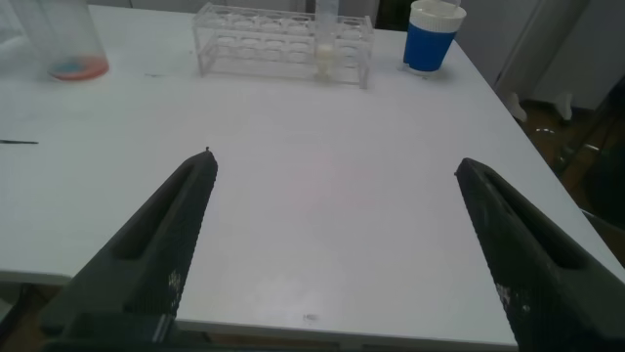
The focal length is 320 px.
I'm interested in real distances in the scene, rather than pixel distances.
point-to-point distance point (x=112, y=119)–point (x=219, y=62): 0.172 m
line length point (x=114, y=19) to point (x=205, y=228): 0.540 m
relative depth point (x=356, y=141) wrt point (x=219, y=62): -0.102 m
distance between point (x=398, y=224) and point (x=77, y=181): 0.299 m
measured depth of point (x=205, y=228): 0.265 m
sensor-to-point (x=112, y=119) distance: 0.364 m
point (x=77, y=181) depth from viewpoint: 0.294 m
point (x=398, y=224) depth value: 0.280 m
